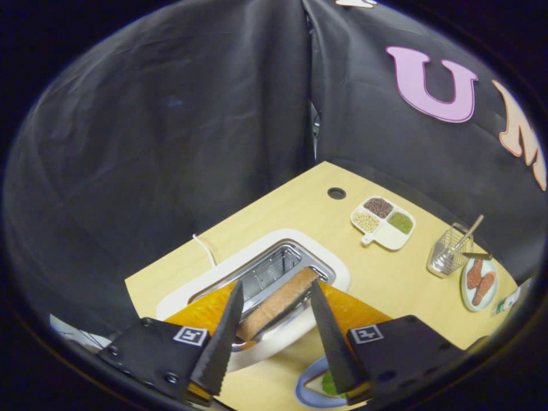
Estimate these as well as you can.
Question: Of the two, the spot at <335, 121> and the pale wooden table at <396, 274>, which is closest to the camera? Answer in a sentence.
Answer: Of the spot at <335, 121> and the pale wooden table at <396, 274>, nearest the camera position is the pale wooden table at <396, 274>.

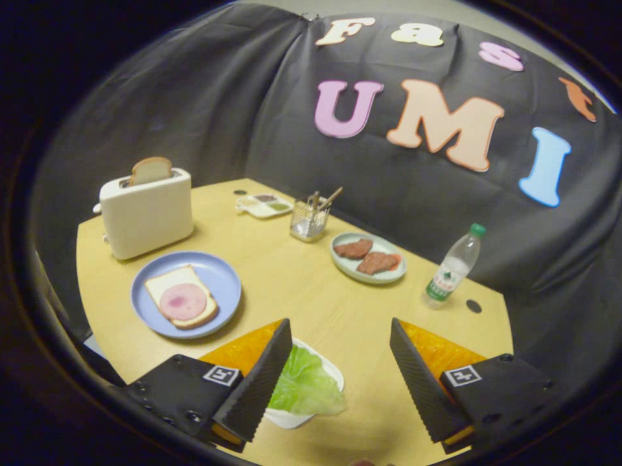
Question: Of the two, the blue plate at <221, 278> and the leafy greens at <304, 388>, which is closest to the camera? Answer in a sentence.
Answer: Of the blue plate at <221, 278> and the leafy greens at <304, 388>, nearest the camera position is the leafy greens.

